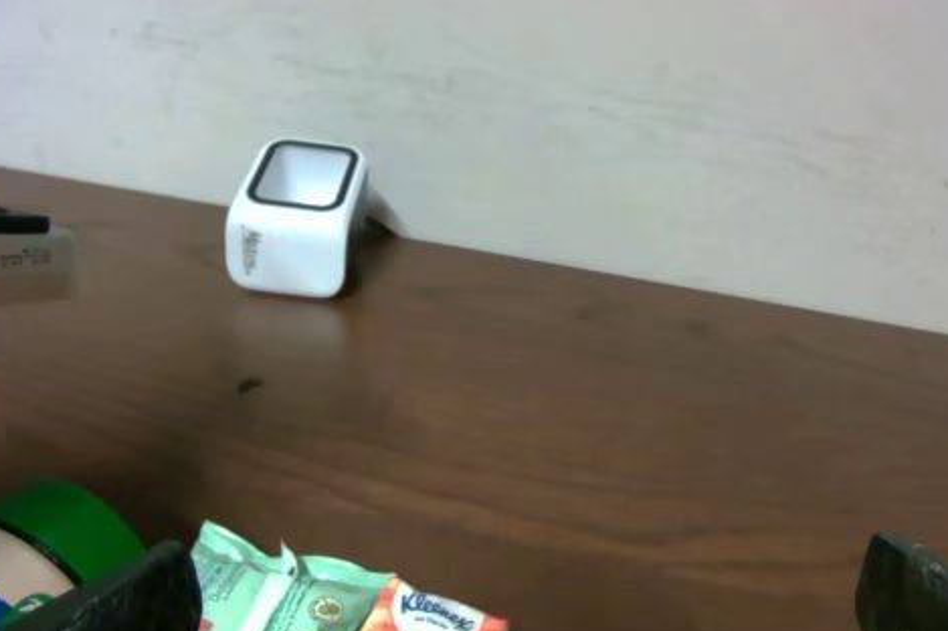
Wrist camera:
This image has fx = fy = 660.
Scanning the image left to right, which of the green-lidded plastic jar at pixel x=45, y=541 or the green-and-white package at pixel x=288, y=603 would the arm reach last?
the green-and-white package
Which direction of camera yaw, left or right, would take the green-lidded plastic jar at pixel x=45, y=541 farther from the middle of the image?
right
